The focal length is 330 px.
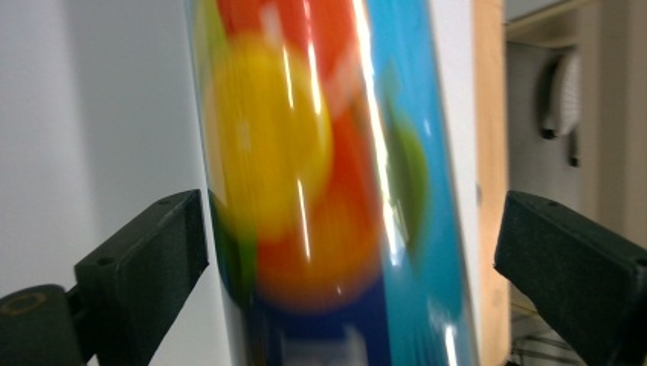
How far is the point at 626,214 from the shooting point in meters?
1.041

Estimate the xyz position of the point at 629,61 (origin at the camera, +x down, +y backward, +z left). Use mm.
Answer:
(-366, -997, -926)

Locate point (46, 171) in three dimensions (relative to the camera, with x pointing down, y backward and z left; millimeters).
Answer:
(-6, -177, 149)

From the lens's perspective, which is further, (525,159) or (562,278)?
(525,159)

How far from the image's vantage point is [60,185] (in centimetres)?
18.0

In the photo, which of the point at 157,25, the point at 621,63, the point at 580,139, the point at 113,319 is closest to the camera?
the point at 113,319

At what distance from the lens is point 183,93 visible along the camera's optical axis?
0.695ft

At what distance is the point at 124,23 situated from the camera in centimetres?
19.4

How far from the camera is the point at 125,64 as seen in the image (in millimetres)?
195

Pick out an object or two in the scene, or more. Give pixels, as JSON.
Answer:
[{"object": "blurred pack", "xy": [321, 183]}]

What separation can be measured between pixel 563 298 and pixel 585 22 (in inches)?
54.87

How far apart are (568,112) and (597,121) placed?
0.478 m

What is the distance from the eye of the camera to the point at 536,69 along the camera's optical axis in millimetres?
1536

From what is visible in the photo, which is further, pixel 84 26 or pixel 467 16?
pixel 467 16

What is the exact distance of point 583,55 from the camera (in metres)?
1.095

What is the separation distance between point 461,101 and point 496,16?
15.7 centimetres

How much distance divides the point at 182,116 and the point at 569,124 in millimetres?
1814

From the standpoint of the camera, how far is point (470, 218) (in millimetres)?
370
